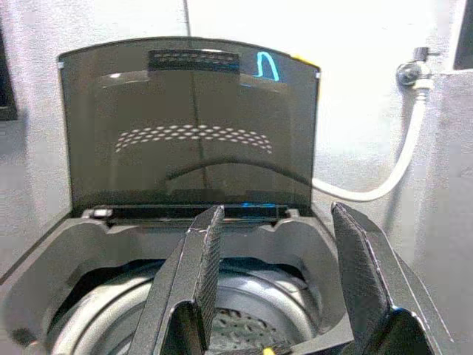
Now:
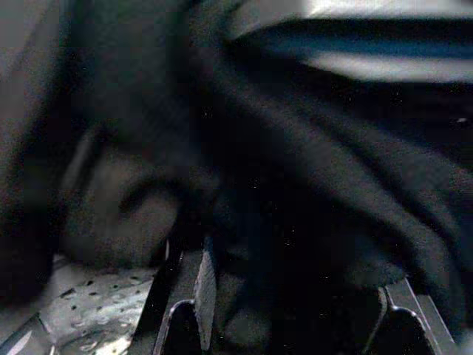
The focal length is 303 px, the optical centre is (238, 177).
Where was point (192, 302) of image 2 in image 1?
on the gripper
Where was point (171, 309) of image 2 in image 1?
on the gripper
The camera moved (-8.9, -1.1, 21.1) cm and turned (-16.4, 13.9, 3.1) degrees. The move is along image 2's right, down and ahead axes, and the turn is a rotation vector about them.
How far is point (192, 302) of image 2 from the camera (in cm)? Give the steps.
In image 1: it moves with the camera, so can't triangulate
Depth ≈ 6.3 cm
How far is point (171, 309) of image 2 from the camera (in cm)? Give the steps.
In image 1: it moves with the camera, so can't triangulate
Depth ≈ 6.0 cm
